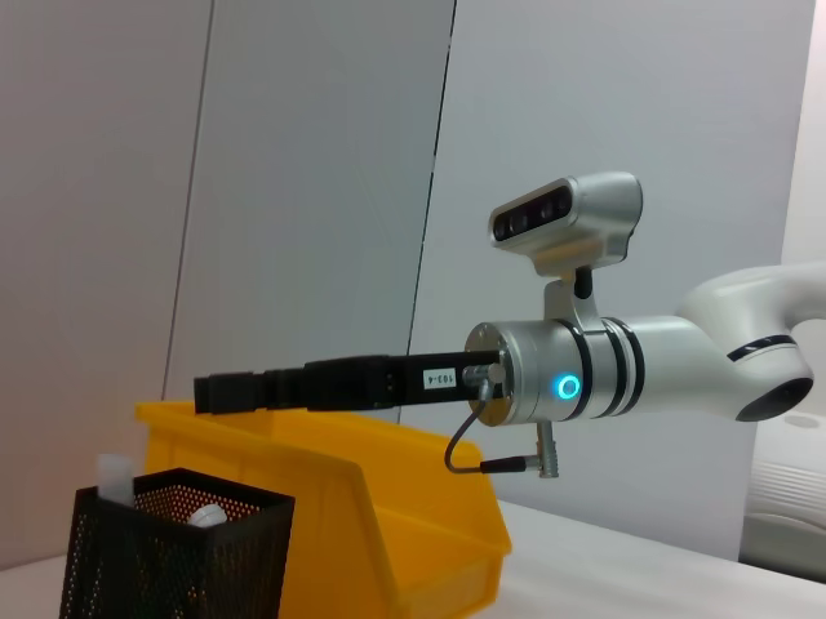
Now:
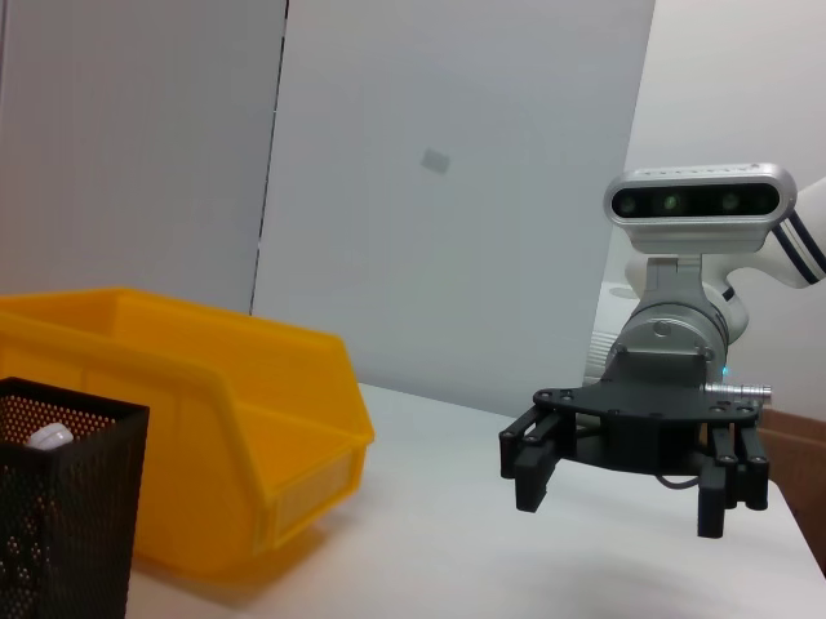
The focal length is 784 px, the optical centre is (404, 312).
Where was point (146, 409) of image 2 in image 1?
[292, 499]
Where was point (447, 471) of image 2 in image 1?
[593, 594]
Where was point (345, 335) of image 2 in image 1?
[489, 451]
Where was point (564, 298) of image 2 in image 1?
[721, 417]
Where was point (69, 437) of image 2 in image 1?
[223, 518]
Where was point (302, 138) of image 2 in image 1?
[450, 260]
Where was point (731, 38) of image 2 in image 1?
out of view
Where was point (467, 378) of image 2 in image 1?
[618, 500]
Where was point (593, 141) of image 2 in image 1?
[744, 256]
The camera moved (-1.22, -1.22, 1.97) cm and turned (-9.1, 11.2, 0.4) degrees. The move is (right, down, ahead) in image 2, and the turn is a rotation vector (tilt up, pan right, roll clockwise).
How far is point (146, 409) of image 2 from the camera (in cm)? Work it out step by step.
Match in image 1: (292, 499)
Lens distortion: small
With the camera's turn undone = (292, 499) rotated by (9.1, -11.2, -0.4) degrees = (135, 378)
Disparity in y = 378 - 409 = -31 px
Pixels from centre = 378 - 312 = 66 px
Depth = (focal length · move down - pixels from centre · move ahead) / disparity = (784 · (-1.22) - 66 · 1.97) / (-31) = (-956.48 - 130.02) / (-31) = -1086.5 / (-31) = 35.0 cm
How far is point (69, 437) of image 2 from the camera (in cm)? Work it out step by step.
Match in image 1: (223, 518)
Lens distortion: small
With the camera's turn undone = (223, 518) rotated by (9.1, -11.2, -0.4) degrees = (61, 400)
Disparity in y = 400 - 437 = -37 px
Pixels from centre = 400 - 312 = 88 px
Depth = (focal length · move down - pixels from centre · move ahead) / disparity = (784 · (-1.22) - 88 · 1.97) / (-37) = (-956.48 - 173.36) / (-37) = -1129.84 / (-37) = 30.5 cm
